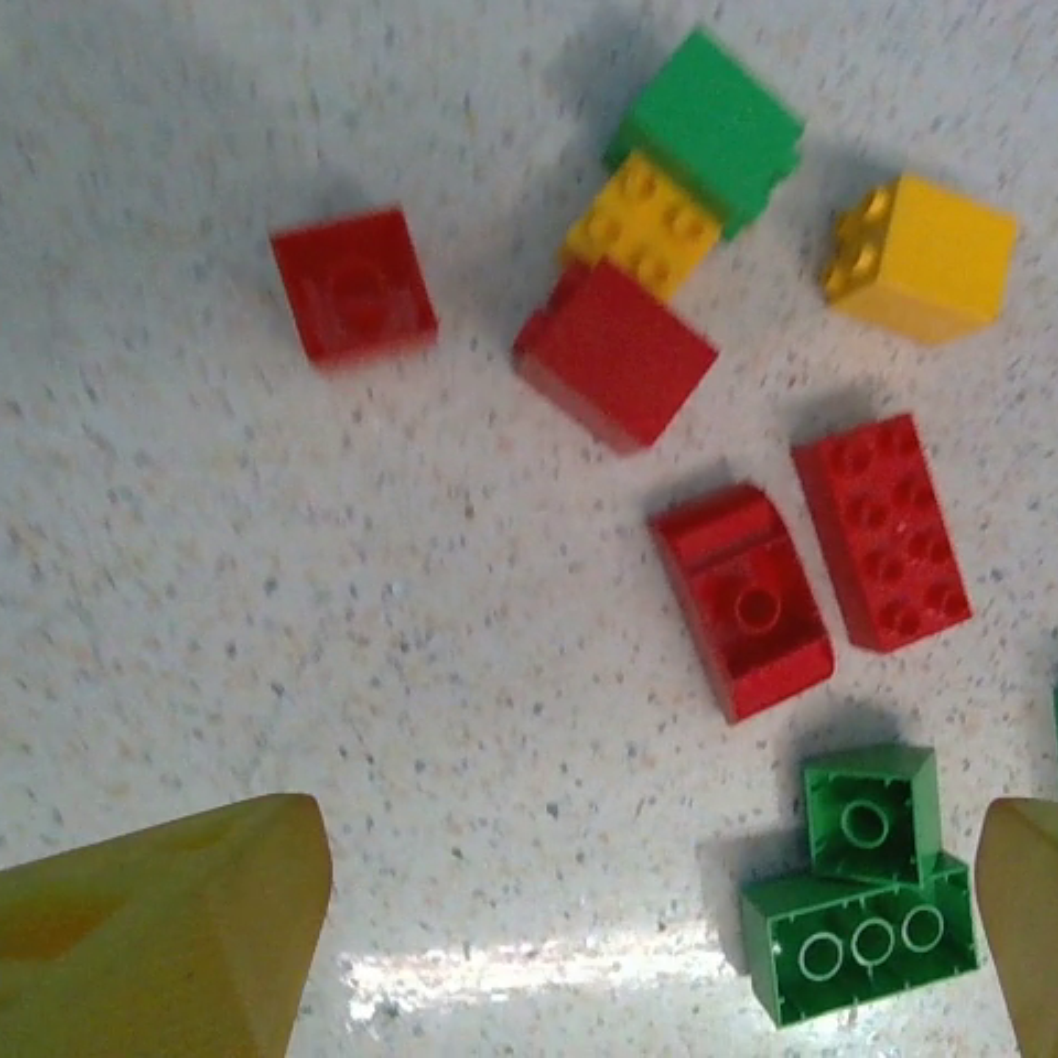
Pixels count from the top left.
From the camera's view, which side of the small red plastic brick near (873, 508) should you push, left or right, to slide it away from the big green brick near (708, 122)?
left
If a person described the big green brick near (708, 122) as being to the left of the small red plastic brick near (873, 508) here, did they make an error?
no
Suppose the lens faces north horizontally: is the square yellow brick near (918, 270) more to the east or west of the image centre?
east
